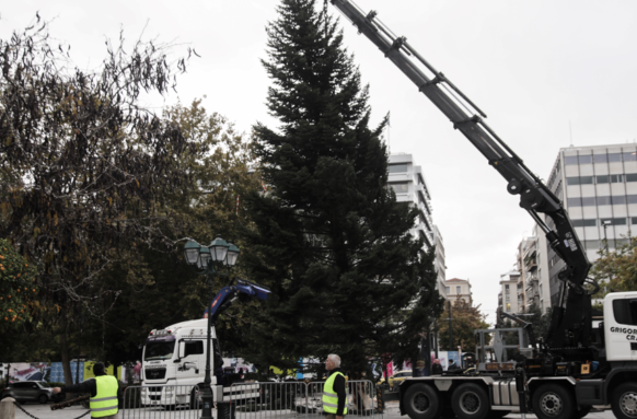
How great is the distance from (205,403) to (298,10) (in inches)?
508

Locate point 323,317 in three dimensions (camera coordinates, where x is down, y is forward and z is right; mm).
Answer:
(3248, 19924, 152)

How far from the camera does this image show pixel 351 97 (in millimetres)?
21717

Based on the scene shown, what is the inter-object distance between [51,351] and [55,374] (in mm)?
1524

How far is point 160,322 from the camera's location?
106 ft

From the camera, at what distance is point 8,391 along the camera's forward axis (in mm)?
32040

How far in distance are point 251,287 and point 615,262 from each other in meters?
19.4

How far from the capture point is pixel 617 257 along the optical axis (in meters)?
32.3

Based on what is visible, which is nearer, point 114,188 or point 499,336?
point 114,188

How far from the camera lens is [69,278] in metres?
13.3

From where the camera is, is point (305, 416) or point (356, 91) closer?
point (305, 416)

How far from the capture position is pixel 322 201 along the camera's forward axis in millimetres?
20371

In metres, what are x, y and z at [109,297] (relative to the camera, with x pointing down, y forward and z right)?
(3.99, 30.66, -9.48)

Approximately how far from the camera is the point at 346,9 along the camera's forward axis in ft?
68.0

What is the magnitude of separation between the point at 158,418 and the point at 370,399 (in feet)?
19.6

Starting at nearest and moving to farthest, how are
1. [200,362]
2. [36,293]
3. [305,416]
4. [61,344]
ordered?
[36,293]
[305,416]
[200,362]
[61,344]

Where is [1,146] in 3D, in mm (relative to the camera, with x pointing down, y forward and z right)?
(-1118, 11937, -5574)

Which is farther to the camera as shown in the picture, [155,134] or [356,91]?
[356,91]

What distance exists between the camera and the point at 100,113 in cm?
1259

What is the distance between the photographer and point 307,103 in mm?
21540

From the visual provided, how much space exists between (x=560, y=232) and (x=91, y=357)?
29.8m

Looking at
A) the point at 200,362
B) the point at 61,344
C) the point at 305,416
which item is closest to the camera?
the point at 305,416

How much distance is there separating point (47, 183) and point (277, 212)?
31.4 ft
